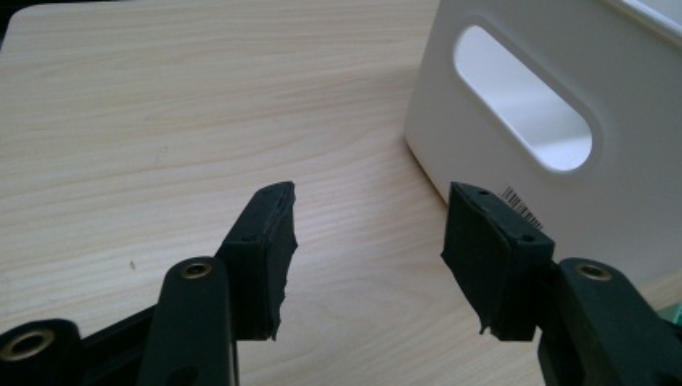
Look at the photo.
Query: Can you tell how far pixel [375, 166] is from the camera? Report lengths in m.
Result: 0.251 m.
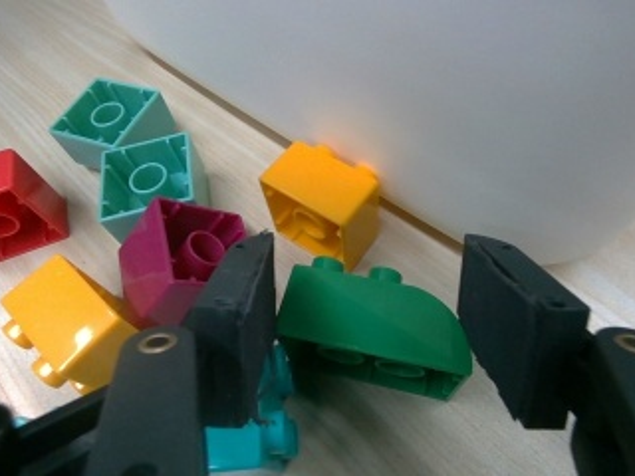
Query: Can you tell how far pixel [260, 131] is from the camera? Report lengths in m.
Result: 0.185 m.
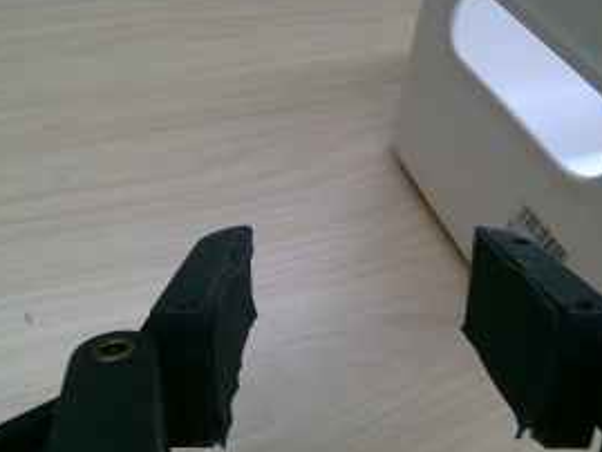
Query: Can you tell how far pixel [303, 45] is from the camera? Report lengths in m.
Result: 0.336 m.
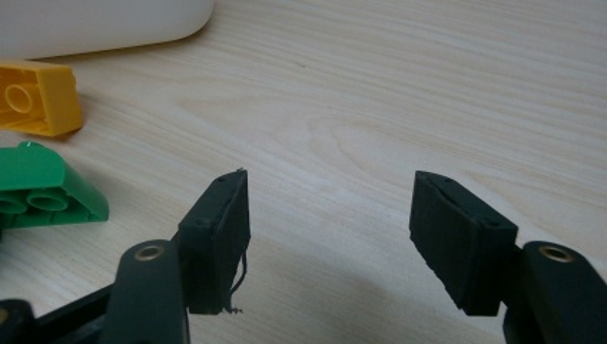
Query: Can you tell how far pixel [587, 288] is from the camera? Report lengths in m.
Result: 0.055 m.
